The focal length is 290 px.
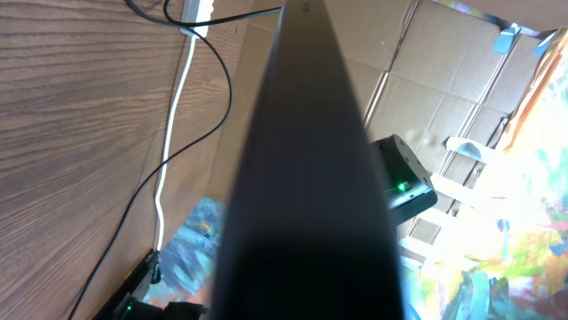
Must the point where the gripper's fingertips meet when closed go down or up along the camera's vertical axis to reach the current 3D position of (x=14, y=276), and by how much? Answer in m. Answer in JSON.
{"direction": "down", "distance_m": 0.075}

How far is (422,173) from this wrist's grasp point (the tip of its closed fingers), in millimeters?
199

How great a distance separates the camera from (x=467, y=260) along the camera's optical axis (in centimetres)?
104.7

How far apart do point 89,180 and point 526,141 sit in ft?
3.711

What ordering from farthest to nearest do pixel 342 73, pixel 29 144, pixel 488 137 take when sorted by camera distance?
pixel 488 137, pixel 29 144, pixel 342 73

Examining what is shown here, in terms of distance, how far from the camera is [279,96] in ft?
0.211

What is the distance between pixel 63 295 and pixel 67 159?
18.9 centimetres

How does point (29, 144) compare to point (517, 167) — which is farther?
point (517, 167)

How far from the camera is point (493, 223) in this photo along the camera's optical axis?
991 millimetres

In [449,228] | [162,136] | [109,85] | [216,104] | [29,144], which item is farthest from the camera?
[449,228]

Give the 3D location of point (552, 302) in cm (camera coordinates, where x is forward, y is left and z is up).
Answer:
(106.8, -99.8, -52.9)

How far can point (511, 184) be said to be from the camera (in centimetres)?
94.0

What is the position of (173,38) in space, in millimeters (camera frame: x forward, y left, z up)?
(425, 165, 180)

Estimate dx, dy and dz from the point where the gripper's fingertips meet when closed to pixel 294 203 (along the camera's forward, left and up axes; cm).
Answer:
(-4.5, -0.3, 2.6)

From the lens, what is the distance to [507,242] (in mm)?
1013

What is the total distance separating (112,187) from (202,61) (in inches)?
12.19

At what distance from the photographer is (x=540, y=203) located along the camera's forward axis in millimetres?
956

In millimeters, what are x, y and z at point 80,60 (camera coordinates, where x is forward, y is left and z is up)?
(261, 187, 92)

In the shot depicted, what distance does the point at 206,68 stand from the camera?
0.608 m

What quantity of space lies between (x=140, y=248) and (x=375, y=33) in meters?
0.804

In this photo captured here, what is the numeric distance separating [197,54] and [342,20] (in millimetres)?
476

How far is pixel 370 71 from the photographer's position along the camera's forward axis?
0.853m

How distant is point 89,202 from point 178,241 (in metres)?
0.829

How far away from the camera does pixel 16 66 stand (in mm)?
205

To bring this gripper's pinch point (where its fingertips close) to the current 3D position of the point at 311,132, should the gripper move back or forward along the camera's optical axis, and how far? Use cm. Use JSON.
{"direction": "back", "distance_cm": 3.7}

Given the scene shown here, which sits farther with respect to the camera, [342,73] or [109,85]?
[109,85]

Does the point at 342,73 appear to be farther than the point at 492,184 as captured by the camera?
No
